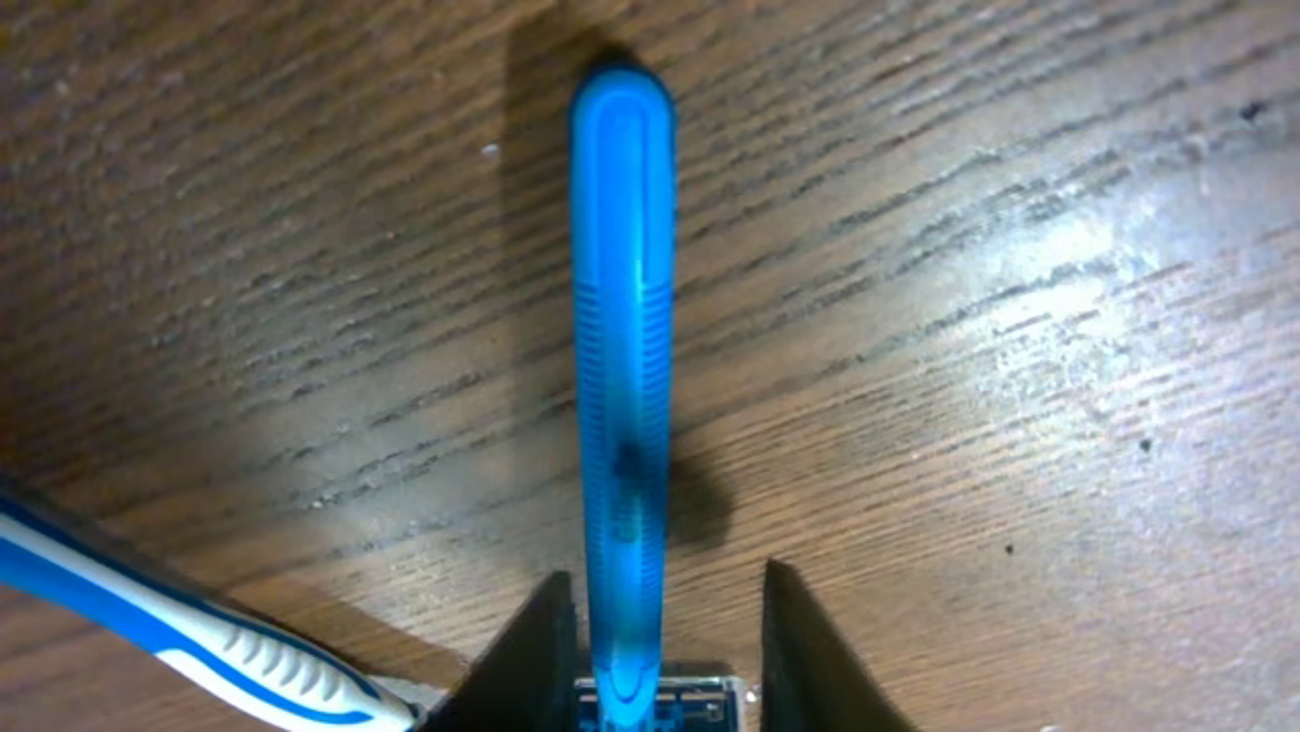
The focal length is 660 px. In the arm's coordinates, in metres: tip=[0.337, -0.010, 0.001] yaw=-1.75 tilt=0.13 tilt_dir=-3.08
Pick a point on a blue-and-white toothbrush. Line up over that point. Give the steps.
Blue-and-white toothbrush: pixel (269, 672)
Where the gripper would land: (642, 597)
Error right in the image ≈ -0.062 m
Error up in the image ≈ -0.019 m
Image right, in the arm's axes = (cos(yaw), sin(yaw)) = (cos(-1.75), sin(-1.75)) = (-0.178, -0.984)
Image up, in the arm's axes = (-sin(yaw), cos(yaw)) = (0.984, -0.178)
Move = error right * image right + error up * image up = -0.062 * (-0.178, -0.984) + (-0.019) * (0.984, -0.178) = (-0.008, 0.064) m
Goal = tip + move = (0.337, -0.010) + (-0.008, 0.064) = (0.329, 0.054) m
Length of the move = sqrt((-0.008)^2 + 0.064^2) = 0.064 m
Lined up to begin with (within 0.02 m)? 0.064 >= 0.02, so no
